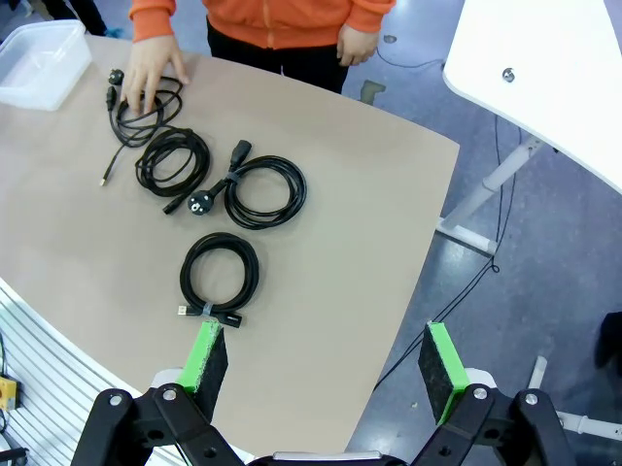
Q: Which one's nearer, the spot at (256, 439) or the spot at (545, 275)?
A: The spot at (256, 439).
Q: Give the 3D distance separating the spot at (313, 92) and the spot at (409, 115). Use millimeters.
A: Roughly 1185 mm.
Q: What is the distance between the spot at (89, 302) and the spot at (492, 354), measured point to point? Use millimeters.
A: Roughly 1442 mm.
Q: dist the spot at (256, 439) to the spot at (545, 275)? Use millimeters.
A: Roughly 1510 mm.
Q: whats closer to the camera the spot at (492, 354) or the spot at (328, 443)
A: The spot at (328, 443).
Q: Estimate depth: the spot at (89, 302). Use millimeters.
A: Roughly 495 mm.
